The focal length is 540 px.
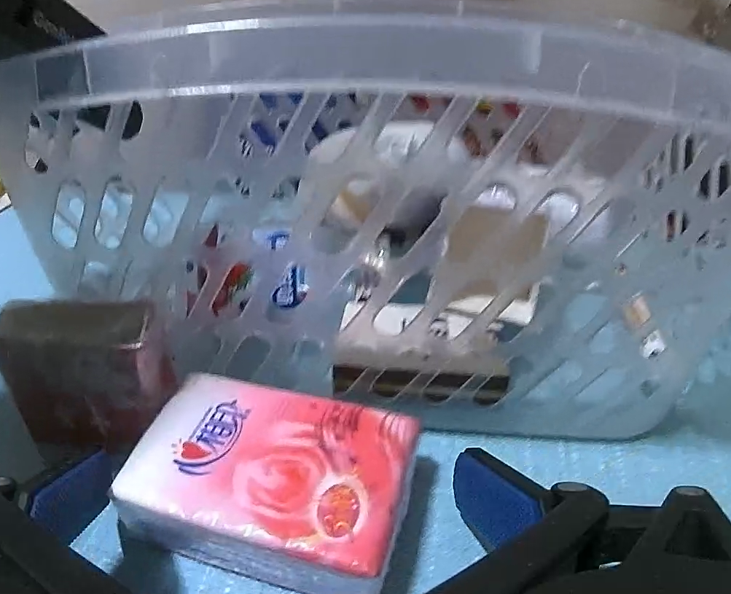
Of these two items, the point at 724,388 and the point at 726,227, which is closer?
the point at 726,227

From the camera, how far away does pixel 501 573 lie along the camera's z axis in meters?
0.066

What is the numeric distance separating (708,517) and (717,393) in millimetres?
150

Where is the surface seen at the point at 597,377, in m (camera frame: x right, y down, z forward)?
(0.074, 0.024, 0.159)

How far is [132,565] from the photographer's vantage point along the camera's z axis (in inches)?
4.93

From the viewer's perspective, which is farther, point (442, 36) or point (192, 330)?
point (192, 330)

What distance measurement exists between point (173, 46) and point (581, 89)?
85mm

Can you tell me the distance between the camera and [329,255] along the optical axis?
0.436 feet

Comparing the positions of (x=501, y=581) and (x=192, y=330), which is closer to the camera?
(x=501, y=581)

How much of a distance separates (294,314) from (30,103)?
3.66 inches

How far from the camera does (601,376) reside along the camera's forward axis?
0.159 meters

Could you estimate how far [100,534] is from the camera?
5.19 inches

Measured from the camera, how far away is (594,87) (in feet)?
0.329

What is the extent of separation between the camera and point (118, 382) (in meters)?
0.138

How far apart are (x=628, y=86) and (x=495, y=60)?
2.9 centimetres

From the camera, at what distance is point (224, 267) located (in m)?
0.139

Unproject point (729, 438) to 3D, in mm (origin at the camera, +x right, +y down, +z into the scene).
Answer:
(145, 51, 173)
